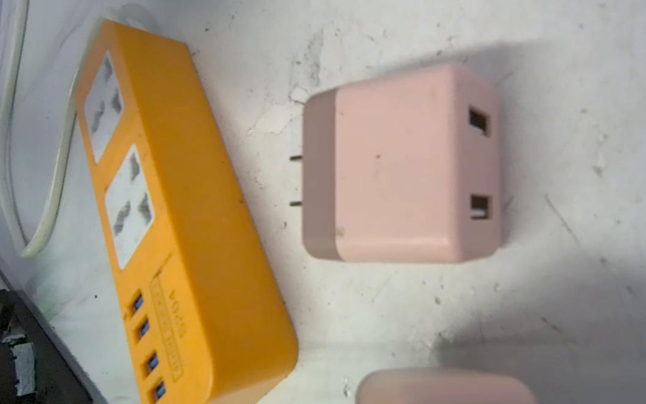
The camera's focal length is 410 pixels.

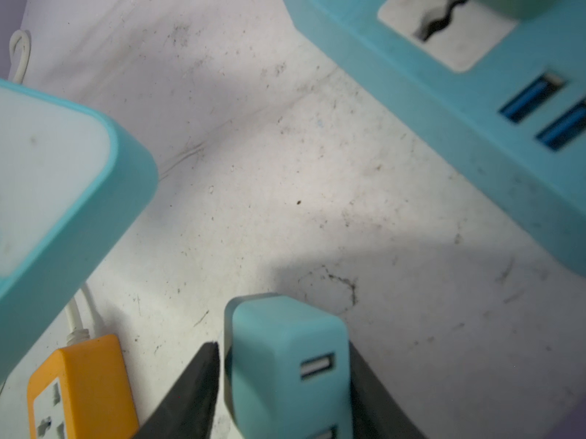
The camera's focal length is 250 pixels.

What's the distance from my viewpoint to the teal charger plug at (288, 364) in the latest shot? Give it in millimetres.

65

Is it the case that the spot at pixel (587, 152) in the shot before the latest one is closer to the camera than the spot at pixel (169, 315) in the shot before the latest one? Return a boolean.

true

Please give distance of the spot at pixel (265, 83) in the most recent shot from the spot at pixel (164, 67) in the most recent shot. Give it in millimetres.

96

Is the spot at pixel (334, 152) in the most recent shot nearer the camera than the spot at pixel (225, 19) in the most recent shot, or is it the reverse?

spot at pixel (334, 152) in the most recent shot

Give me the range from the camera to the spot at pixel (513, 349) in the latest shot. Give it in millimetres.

83

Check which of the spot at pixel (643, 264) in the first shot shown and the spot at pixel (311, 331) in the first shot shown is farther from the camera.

spot at pixel (311, 331) in the first shot shown

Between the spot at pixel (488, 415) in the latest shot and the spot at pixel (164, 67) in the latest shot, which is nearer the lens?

spot at pixel (488, 415) in the latest shot

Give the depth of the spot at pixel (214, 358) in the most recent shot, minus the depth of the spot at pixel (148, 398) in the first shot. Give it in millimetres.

-72

